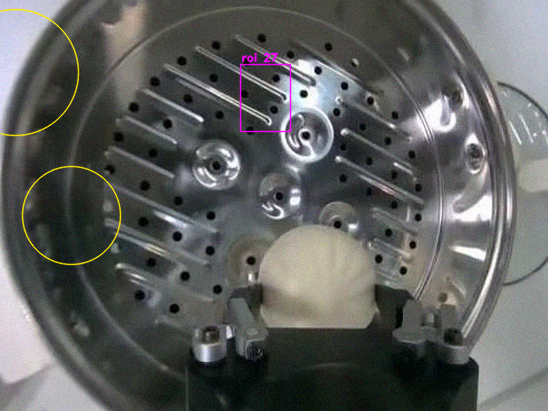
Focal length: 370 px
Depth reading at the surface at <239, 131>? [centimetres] 28 cm.
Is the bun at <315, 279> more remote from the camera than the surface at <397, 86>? No.
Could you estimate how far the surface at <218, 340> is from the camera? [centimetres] Its depth is about 15 cm.
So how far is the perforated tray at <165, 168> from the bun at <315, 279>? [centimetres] ~13 cm
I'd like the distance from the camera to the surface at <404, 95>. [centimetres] It's roughly 28 cm from the lens.
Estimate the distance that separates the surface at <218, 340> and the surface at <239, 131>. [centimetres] Estimated: 17 cm.
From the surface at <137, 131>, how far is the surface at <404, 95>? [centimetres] Just about 20 cm.
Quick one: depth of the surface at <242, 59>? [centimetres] About 28 cm from the camera.
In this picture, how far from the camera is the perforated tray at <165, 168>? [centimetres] Approximately 27 cm.
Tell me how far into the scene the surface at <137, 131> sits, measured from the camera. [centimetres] The depth is 27 cm.
